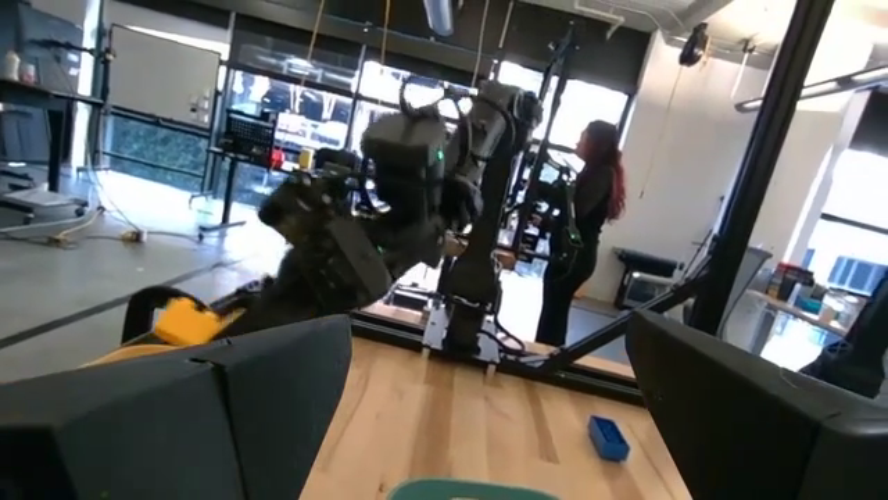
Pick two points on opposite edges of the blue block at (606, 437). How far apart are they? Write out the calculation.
True size ≈ 6.6 cm
Edge pixels: (594, 416), (620, 461)
Apparent size = √((620 − 594)² + (461 − 416)²) = 52 px
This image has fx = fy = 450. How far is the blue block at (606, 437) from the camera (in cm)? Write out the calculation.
Distance from the camera = focal length × true size ÷ apparent size = 450 × 6.6 ÷ 52 = 57.1 cm
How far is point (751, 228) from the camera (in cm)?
67.5
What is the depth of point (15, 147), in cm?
318.2
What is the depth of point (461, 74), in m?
4.558
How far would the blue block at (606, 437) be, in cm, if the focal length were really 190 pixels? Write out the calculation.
Distance from the camera = focal length × true size ÷ apparent size = 190 × 6.6 ÷ 52 = 24.1 cm
